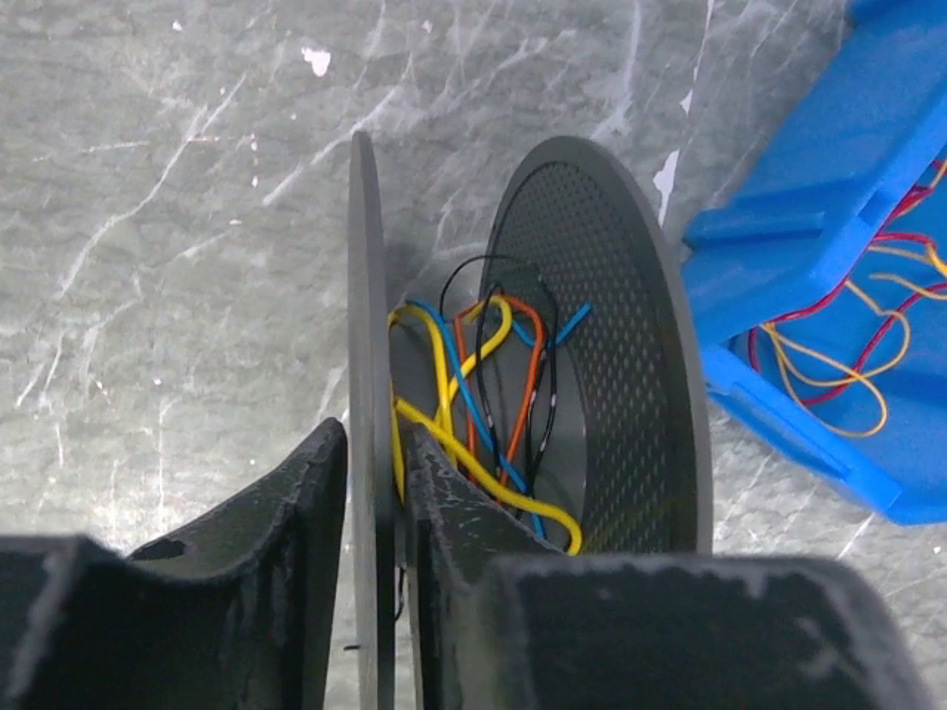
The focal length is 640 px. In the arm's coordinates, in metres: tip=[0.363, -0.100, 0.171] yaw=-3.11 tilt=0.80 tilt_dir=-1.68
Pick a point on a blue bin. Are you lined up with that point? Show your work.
Blue bin: pixel (940, 469)
Spot straight below the gripper: (374, 433)
Error right in the picture: about 0.264 m
Error up in the picture: about -0.043 m
Picture right, in the arm's axes = (cos(yaw), sin(yaw)) = (cos(-3.11), sin(-3.11)) = (-1.000, -0.032)
Picture up, in the arm's axes = (-sin(yaw), cos(yaw)) = (0.032, -1.000)
Move = error right * picture right + error up * picture up = 0.264 * (-1.000, -0.032) + (-0.043) * (0.032, -1.000) = (-0.265, 0.035) m
New position = tip + move = (0.363, -0.100) + (-0.265, 0.035) = (0.098, -0.065) m
Length of the move = sqrt((-0.265)^2 + 0.035^2) = 0.267 m
Lined up (within 0.02 m)? 0.267 >= 0.02, so no
